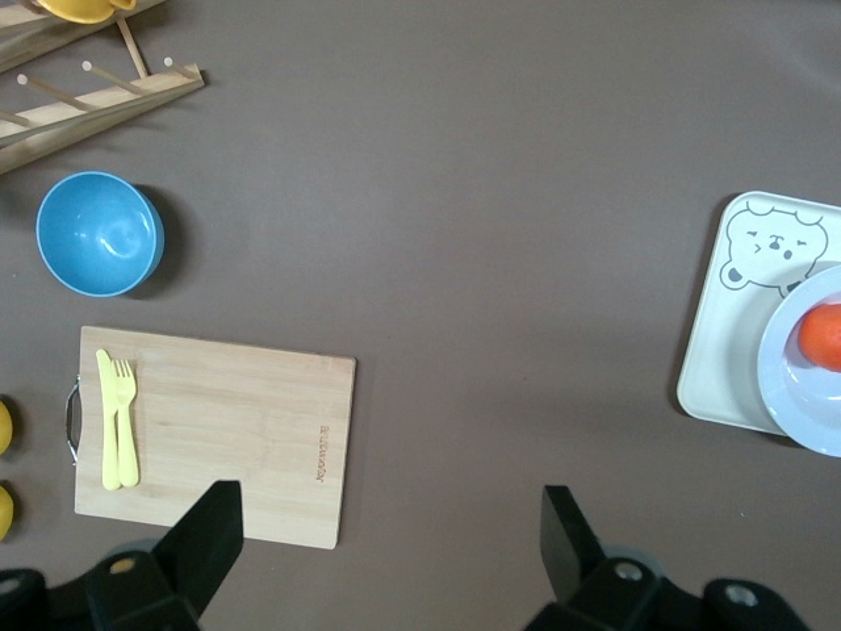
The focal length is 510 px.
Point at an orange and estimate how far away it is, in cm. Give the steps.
Position in the image: (819, 338)
Edges: (819, 306), (819, 364)
Apparent span = 364 - 306 = 58 px
Physical span ≈ 6.4 cm
Depth = focal length · physical span / apparent span = 510 · 6.4 / 58 = 56.3 cm
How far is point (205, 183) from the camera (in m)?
0.592
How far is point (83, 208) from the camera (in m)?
0.569
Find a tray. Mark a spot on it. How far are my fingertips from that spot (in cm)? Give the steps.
Where the fingertips would meet: at (392, 513), depth ≈ 16.4 cm
Tray: at (775, 239), depth ≈ 57.8 cm
Forward = object depth - fingertip depth = 57.8 - 16.4 = 41.4 cm
Right of the fingertips ≈ 41.2 cm
Down from the fingertips ≈ -15.5 cm
Distance = √(forward² + right² + down²) = √(41.4² + 41.2² + (-15.5)²) = 60.4 cm
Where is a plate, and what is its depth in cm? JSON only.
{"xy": [802, 393], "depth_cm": 59.4}
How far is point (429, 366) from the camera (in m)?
0.607
